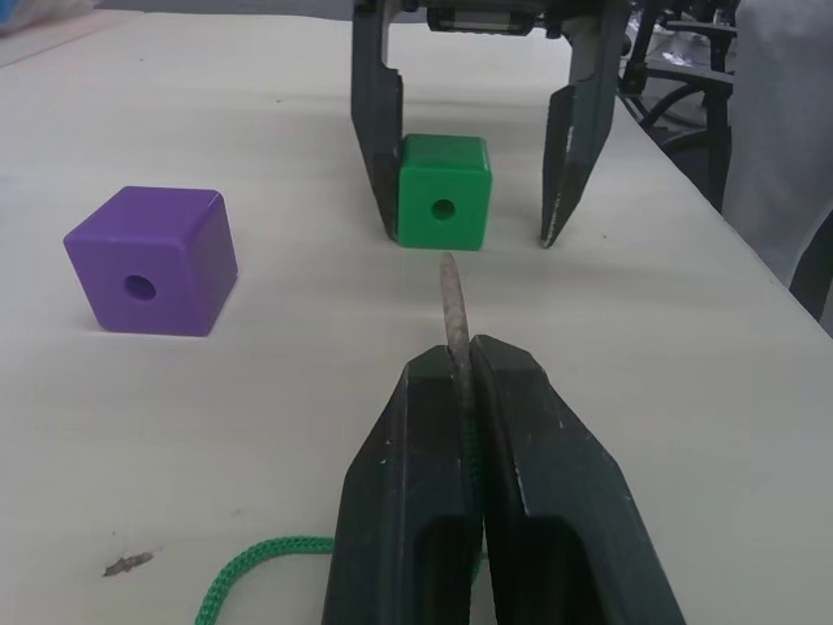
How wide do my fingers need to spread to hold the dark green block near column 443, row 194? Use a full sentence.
Side to side, the width of the dark green block near column 443, row 194 is about 0.029 meters.
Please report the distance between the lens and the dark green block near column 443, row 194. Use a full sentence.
The dark green block near column 443, row 194 is at a depth of 0.161 meters.
